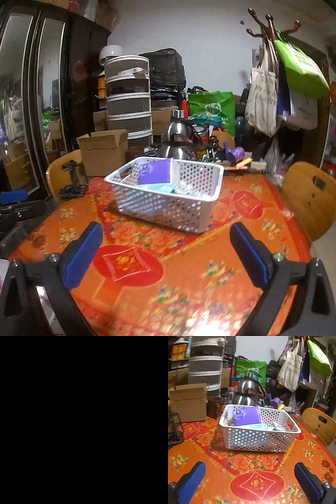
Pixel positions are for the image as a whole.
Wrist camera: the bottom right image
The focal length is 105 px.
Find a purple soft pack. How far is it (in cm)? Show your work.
Pixel: (247, 416)
Endpoints: (233, 417), (259, 414)
Span in pixels = sqrt((259 - 233)^2 + (417 - 414)^2) = 26 px
True span: about 11.7 cm
Depth = focal length * true span / span in pixels = 105 * 11.7 / 26 = 47.2 cm
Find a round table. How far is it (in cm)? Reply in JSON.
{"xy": [212, 474], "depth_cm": 31.5}
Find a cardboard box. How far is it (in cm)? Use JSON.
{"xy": [188, 402], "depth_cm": 47.2}
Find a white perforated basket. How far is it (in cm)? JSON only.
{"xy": [252, 440], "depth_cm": 37.2}
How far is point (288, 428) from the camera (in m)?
0.475
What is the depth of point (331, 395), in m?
1.717
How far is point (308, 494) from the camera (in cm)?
7.2
